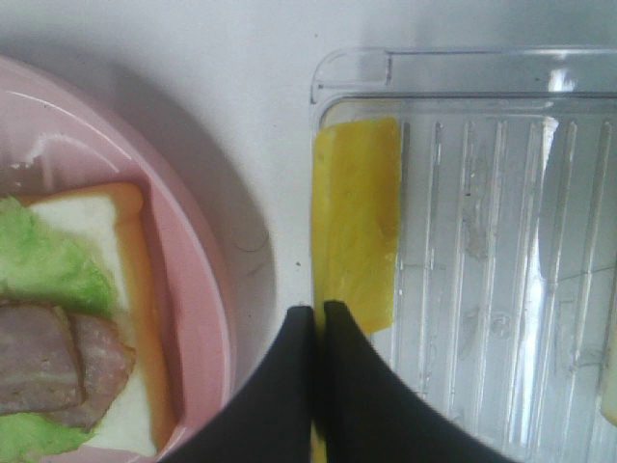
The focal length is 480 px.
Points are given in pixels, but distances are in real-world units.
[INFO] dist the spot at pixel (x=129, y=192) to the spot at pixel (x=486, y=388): 0.160 metres
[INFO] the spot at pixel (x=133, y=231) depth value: 0.185 metres
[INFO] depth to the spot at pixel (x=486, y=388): 0.195 metres
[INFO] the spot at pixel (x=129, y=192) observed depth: 0.184 metres
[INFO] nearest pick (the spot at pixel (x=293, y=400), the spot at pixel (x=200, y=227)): the spot at pixel (x=293, y=400)
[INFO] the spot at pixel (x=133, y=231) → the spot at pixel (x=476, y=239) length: 0.130 metres
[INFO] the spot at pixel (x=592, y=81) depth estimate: 0.165 metres
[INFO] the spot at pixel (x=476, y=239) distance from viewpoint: 0.183 metres
